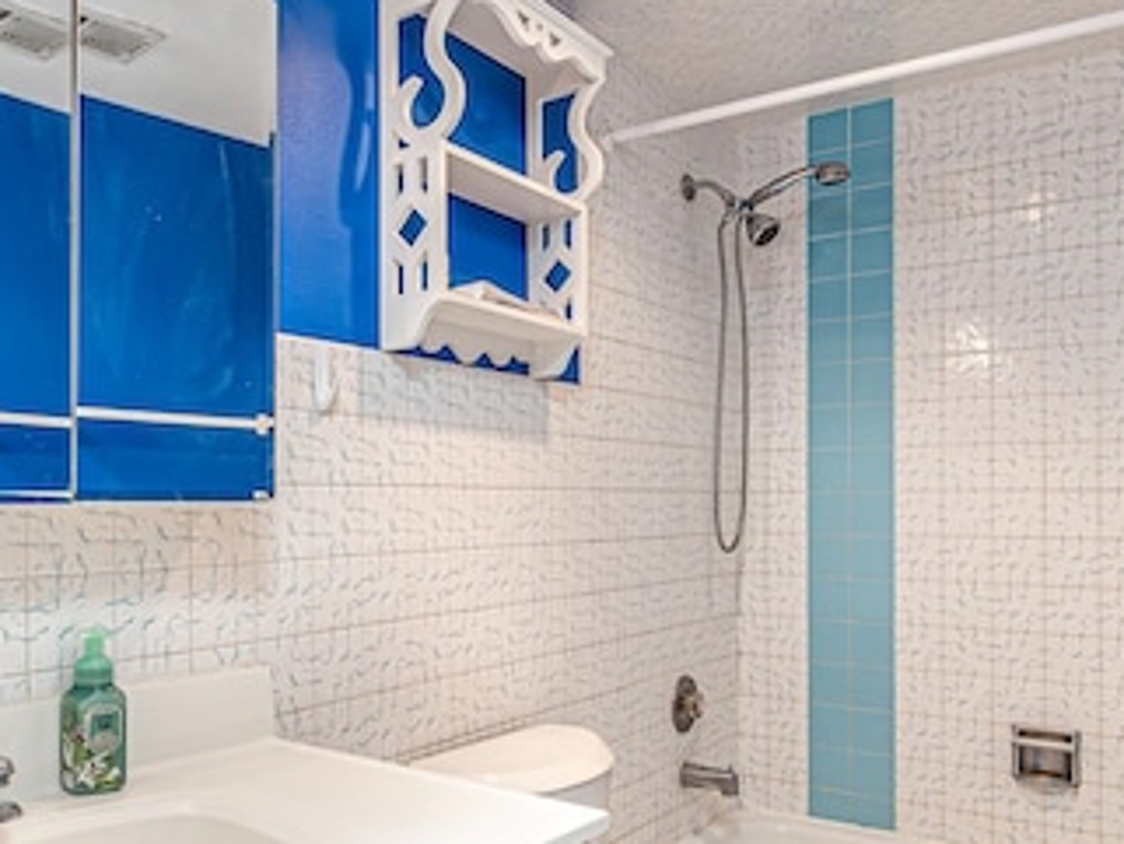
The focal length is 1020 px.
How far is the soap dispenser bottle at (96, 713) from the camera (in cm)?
118.8
